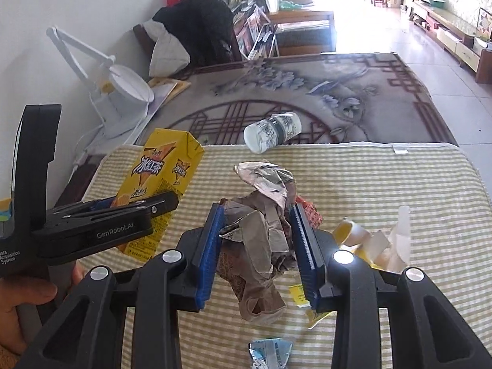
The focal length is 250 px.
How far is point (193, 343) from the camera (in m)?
0.221
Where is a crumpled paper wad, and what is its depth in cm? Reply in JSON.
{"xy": [260, 233], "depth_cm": 11.0}
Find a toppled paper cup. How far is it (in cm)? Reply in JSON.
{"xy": [272, 132], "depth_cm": 40.6}
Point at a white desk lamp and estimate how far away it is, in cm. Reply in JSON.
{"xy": [117, 98], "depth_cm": 57.0}
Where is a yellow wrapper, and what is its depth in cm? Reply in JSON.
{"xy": [367, 241], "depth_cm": 18.2}
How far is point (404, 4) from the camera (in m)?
3.267
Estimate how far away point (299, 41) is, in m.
1.901
